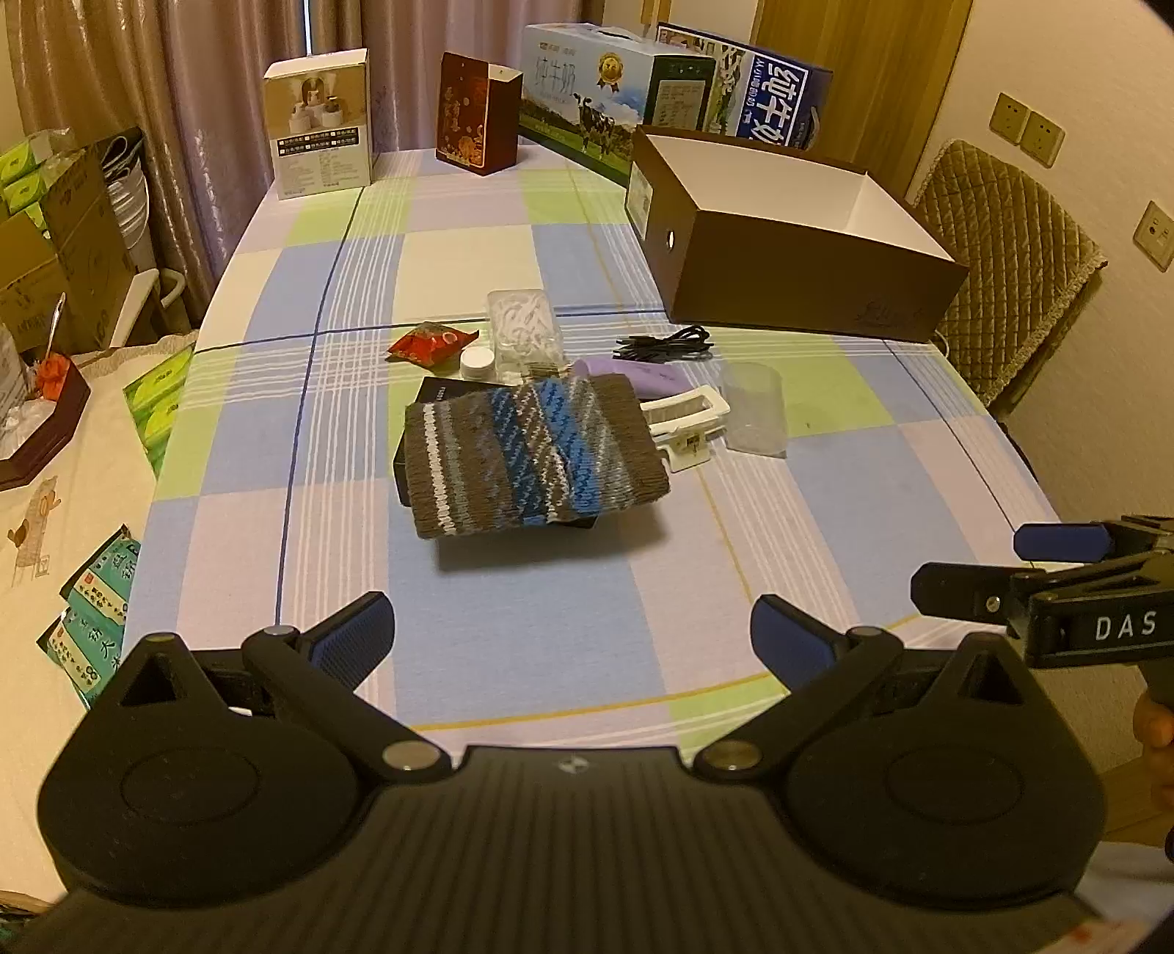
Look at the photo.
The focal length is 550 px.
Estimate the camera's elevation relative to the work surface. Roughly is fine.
30 cm
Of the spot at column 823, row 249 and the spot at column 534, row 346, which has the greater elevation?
the spot at column 823, row 249
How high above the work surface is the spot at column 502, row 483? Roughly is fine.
6 cm
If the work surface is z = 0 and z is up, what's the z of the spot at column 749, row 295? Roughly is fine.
4 cm
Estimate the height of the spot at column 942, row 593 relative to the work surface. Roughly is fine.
16 cm
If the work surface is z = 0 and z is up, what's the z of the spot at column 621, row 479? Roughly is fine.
6 cm
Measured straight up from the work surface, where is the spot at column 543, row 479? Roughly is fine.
6 cm
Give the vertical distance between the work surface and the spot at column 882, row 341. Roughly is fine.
0 cm
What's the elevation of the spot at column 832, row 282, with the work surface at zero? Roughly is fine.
6 cm
